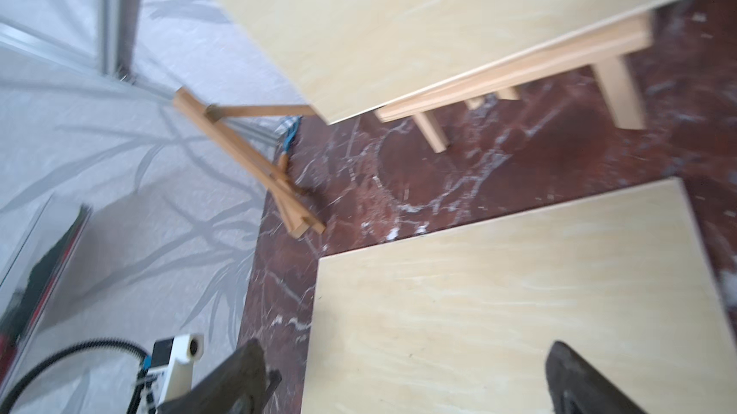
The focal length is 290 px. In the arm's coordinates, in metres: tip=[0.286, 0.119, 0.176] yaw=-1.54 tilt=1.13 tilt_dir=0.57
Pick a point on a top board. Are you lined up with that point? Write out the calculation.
Top board: pixel (379, 12)
Spot straight below the gripper: (580, 341)
Gap right in the image ≈ -0.048 m
Gap up in the image ≈ 0.217 m
Image right, in the arm's axes = (cos(yaw), sin(yaw)) = (cos(-1.54), sin(-1.54)) = (0.031, -1.000)
Image up, in the arm's axes = (-sin(yaw), cos(yaw)) = (1.000, 0.031)
Move = gap right × image right + gap up × image up = -0.048 × (0.031, -1.000) + 0.217 × (1.000, 0.031) = (0.216, 0.055) m
New position = tip + move = (0.286, 0.119) + (0.216, 0.055) = (0.502, 0.174) m
Length of the move = √(0.216² + 0.055²) = 0.223 m
Lined up (within 0.02 m)? 0.223 ≥ 0.02, so no
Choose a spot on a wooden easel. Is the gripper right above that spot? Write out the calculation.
Wooden easel: pixel (204, 114)
Spot straight below the gripper: (580, 341)
Gap right in the image ≈ -0.360 m
Gap up in the image ≈ 0.262 m
Image right, in the arm's axes = (cos(yaw), sin(yaw)) = (cos(-1.54), sin(-1.54)) = (0.031, -1.000)
Image up, in the arm's axes = (-sin(yaw), cos(yaw)) = (1.000, 0.031)
Move = gap right × image right + gap up × image up = -0.360 × (0.031, -1.000) + 0.262 × (1.000, 0.031) = (0.251, 0.368) m
New position = tip + move = (0.286, 0.119) + (0.251, 0.368) = (0.537, 0.487) m
Length of the move = √(0.251² + 0.368²) = 0.445 m
Lined up (within 0.02 m)? 0.445 ≥ 0.02, so no
